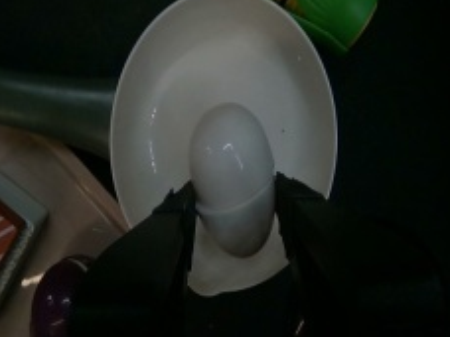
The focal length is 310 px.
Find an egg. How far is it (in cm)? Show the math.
Position in the image: (229, 182)
Edge pixels: (192, 180), (273, 180)
Size in pixels = 273 - 192 = 81 px
Physical size ≈ 3.3 cm
Depth = focal length * physical size / size in pixels = 310 * 3.3 / 81 = 12.6 cm
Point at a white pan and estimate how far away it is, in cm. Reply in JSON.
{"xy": [214, 93], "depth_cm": 16.0}
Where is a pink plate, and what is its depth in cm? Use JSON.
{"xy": [18, 172], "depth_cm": 16.7}
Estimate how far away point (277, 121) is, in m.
0.163
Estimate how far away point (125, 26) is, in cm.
16.4
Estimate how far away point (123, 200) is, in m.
0.153
